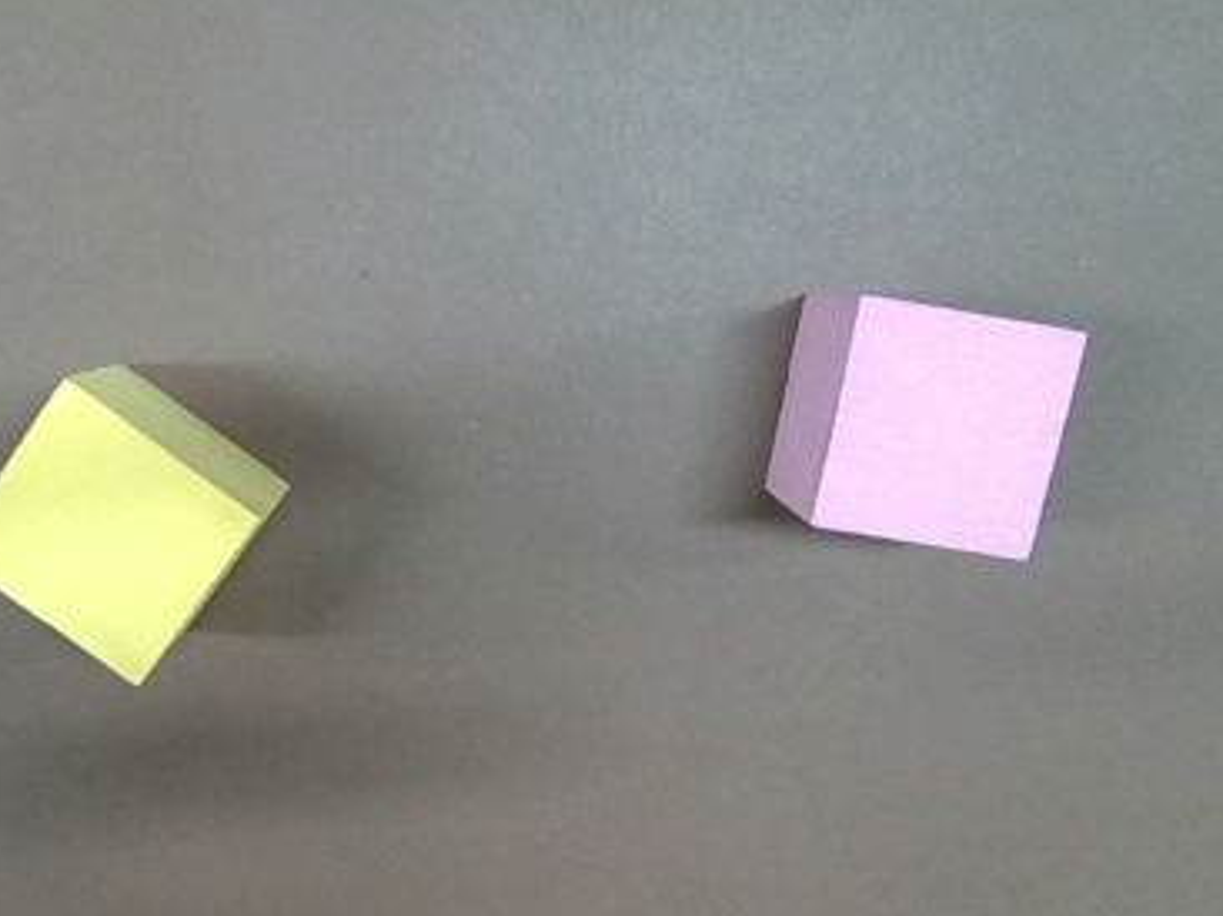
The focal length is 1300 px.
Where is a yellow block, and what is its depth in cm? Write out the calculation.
Location: (118, 526)
Opposite edges: (18, 446), (216, 588)
Apparent span = √((216 − 18)² + (588 − 446)²) = 244 px
Real span ≈ 6.4 cm
Distance from the camera = focal length × real span / apparent span = 1300 × 6.4 / 244 = 34.1 cm
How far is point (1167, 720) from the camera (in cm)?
41.0
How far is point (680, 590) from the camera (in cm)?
40.6
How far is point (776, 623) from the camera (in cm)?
40.7
